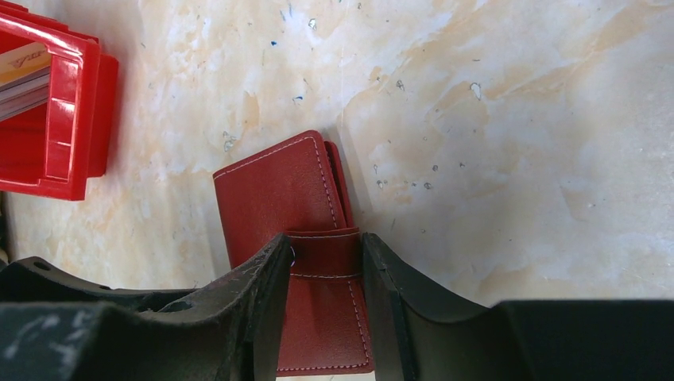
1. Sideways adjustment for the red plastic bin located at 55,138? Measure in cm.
My estimate is 20.1 cm left.
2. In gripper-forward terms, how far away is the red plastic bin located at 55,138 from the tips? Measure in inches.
Estimated 4.3 in.
